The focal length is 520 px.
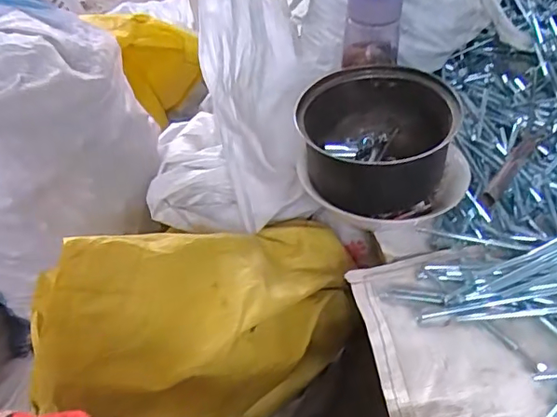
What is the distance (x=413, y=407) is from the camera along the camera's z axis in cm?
43.7

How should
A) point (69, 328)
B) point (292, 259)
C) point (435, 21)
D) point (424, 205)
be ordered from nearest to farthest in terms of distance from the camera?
point (69, 328) → point (424, 205) → point (292, 259) → point (435, 21)

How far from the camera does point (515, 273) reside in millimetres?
508

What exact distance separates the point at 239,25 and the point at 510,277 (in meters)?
0.440

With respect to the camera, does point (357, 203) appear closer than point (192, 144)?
Yes

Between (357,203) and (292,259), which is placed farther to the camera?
(292,259)

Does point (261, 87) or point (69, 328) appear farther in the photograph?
point (261, 87)

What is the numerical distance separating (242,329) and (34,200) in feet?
0.864

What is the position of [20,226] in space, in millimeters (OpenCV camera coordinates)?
(-279, 20, 566)

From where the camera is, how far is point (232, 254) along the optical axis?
0.560m

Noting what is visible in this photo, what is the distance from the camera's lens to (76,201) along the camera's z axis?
0.583 m

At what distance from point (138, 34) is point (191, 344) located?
1.968 ft

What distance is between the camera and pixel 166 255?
501mm

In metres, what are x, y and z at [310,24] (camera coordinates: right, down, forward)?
(0.052, -0.298, 0.849)

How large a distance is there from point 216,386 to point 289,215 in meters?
0.302

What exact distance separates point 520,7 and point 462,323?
0.646 metres

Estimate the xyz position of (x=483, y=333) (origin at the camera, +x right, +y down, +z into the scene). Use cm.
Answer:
(19.3, 11.8, 49.2)

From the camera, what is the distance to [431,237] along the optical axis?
603 millimetres

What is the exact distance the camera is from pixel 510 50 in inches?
36.35

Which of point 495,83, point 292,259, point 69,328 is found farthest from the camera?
point 495,83

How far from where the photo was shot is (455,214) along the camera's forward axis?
62.9 centimetres

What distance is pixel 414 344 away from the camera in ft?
1.595

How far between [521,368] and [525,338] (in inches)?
1.31
